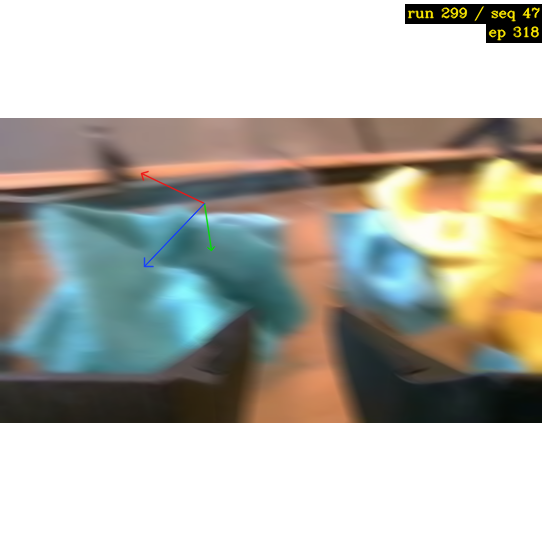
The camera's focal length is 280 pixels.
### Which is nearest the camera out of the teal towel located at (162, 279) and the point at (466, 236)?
teal towel located at (162, 279)

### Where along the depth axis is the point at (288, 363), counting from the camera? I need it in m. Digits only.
0.289

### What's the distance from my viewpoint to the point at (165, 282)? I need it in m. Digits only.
0.194

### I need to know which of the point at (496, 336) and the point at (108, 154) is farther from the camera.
point at (496, 336)

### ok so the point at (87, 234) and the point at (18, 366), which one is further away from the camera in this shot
point at (18, 366)

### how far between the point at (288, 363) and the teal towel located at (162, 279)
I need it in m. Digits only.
0.162

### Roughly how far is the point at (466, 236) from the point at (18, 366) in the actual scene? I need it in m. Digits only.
0.443

